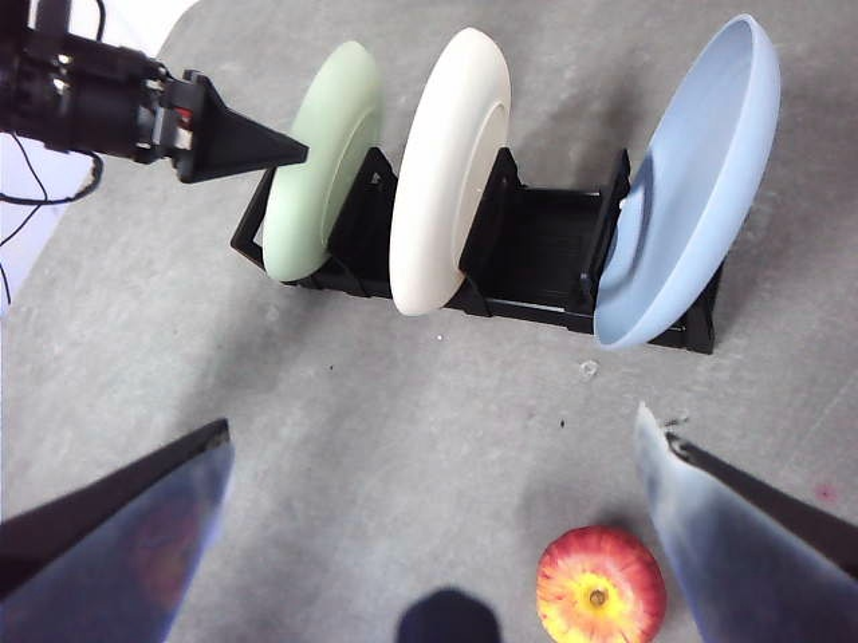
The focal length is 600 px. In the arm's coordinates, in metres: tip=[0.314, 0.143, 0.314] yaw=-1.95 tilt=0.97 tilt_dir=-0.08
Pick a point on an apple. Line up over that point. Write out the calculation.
Apple: pixel (602, 587)
Where the gripper would land: (611, 582)
Error right in the image ~ -0.006 m
Error up in the image ~ -0.002 m
Image right, in the arm's axes = (cos(yaw), sin(yaw)) = (cos(-1.95), sin(-1.95)) = (-0.370, -0.929)
Image up, in the arm's axes = (-sin(yaw), cos(yaw)) = (0.929, -0.370)
Move = error right * image right + error up * image up = -0.006 * (-0.370, -0.929) + (-0.002) * (0.929, -0.370) = (0.000, 0.006) m
New position = tip + move = (0.314, 0.143) + (0.000, 0.006) = (0.314, 0.149) m
Length of the move = sqrt(0.000**2 + 0.006**2) = 0.006 m
Already lined up (within 0.02 m)? 0.006 < 0.02, so yes
